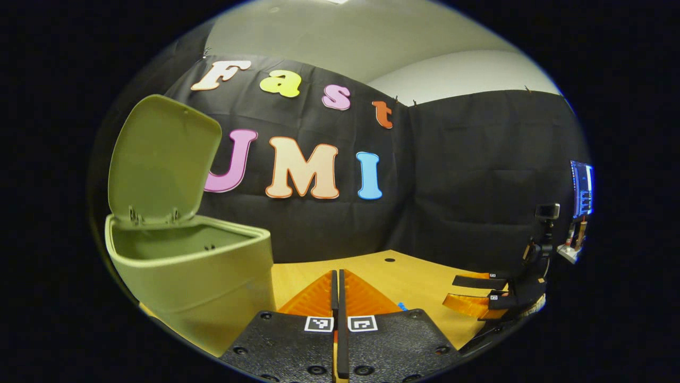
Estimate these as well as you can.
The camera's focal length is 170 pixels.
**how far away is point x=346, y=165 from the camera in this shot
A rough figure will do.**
85 cm.

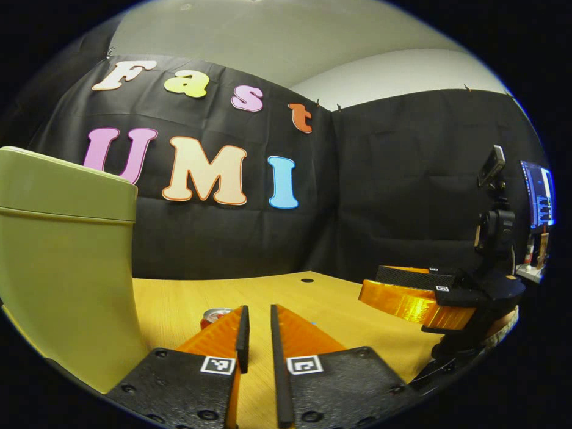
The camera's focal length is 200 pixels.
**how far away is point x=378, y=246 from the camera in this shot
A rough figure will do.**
91 cm.

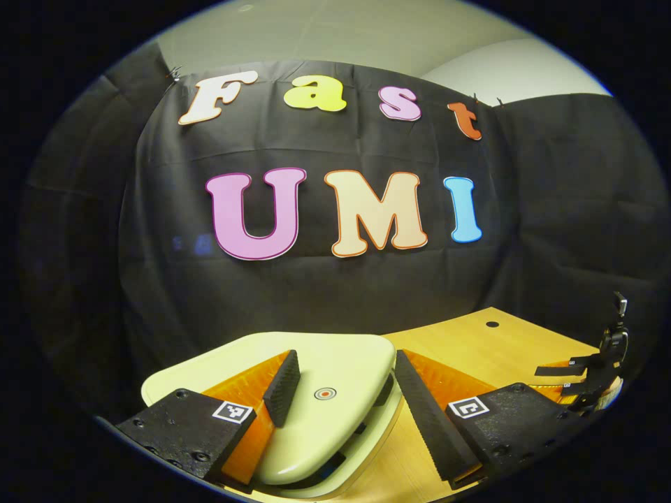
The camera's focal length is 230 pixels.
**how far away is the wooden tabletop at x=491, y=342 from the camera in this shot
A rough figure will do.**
57 cm.

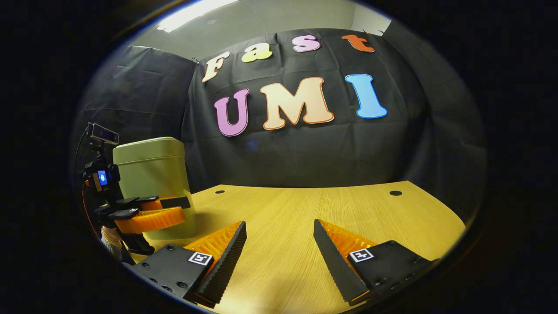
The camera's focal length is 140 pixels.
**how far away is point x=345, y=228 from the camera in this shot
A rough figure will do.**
28 cm.

